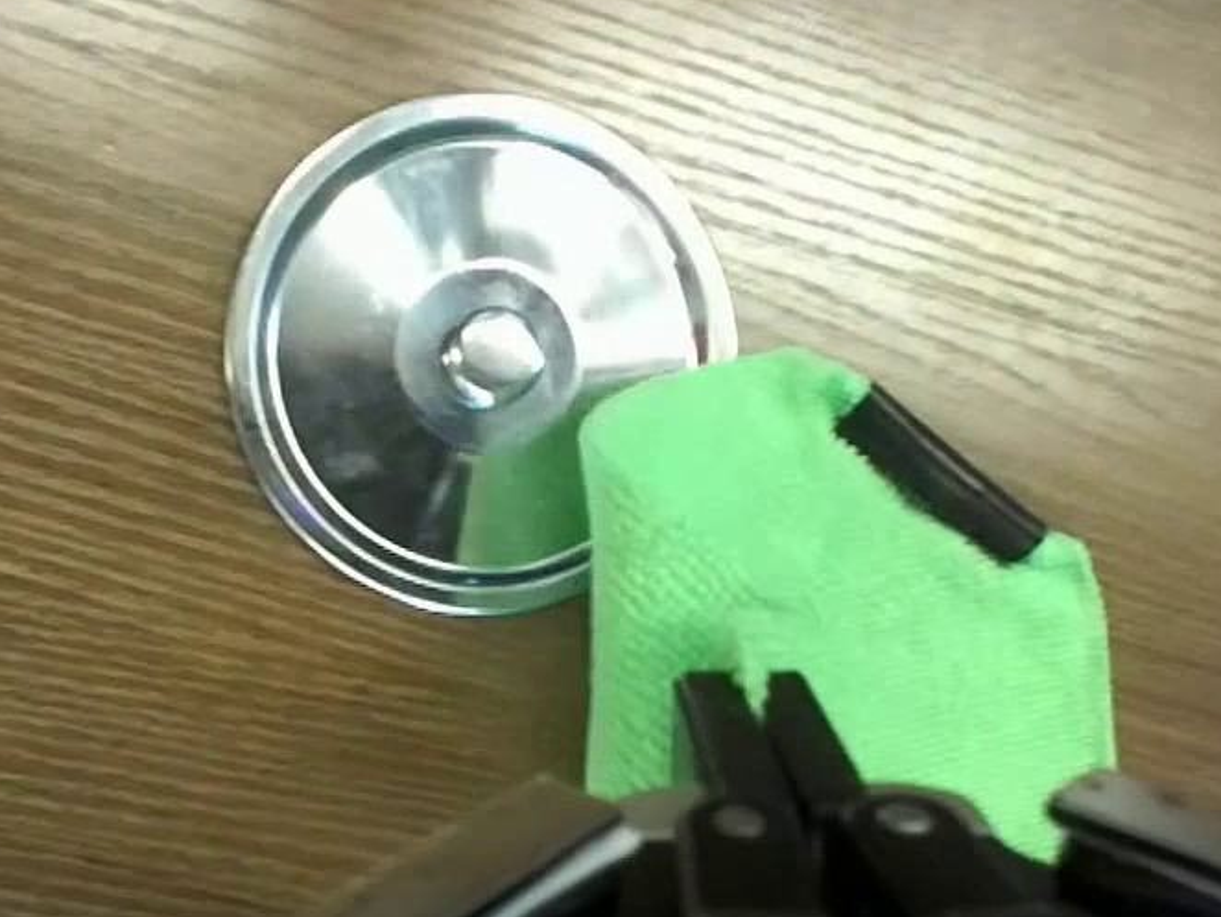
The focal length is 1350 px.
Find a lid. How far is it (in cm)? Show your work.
Position in the image: (347, 379)
Edges: (323, 557), (599, 125)
Span in the image = √((599 − 323)² + (557 − 125)²) = 513 px
Physical span ≈ 10.3 cm
Depth = focal length × physical span ÷ span in the image = 1350 × 10.3 ÷ 513 = 27.1 cm
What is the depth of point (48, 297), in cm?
26.5
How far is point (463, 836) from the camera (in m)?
0.126
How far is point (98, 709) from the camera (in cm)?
27.4
